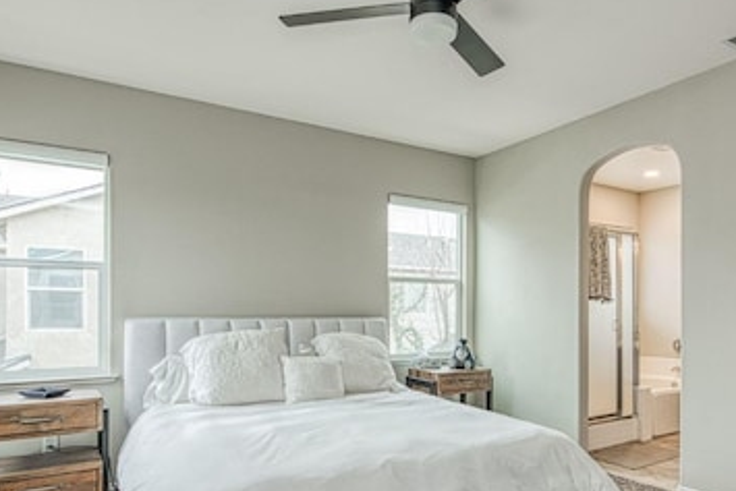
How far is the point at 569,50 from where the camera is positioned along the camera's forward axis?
131 inches

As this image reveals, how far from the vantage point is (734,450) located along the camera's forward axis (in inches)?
123

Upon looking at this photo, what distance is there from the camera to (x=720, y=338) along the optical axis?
3.29m

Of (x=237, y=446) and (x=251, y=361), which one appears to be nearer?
(x=237, y=446)

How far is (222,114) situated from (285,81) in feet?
2.46

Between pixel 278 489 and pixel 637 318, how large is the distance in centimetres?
483

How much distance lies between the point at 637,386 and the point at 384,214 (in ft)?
9.97

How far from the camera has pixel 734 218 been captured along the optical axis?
3.29 metres

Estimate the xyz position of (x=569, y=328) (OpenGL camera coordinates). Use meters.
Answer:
(1.64, -0.67, -4.38)

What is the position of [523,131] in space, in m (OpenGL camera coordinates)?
(1.34, 0.94, -4.80)

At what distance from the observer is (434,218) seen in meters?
5.46

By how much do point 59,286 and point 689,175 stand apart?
419 centimetres

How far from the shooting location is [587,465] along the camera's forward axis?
8.51ft

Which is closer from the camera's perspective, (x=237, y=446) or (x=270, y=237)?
(x=237, y=446)

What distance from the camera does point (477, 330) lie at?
539 centimetres

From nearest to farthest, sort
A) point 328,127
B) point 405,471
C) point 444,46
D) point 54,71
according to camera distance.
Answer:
1. point 405,471
2. point 444,46
3. point 54,71
4. point 328,127

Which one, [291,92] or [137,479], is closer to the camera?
[137,479]

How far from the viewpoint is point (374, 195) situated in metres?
5.04

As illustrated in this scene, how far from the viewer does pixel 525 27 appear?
10.2ft

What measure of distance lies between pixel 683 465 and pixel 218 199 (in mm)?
3760

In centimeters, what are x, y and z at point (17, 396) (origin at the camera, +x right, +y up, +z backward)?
(-203, -91, -346)

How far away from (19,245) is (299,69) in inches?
82.6

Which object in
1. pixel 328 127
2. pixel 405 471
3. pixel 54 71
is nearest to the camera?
pixel 405 471
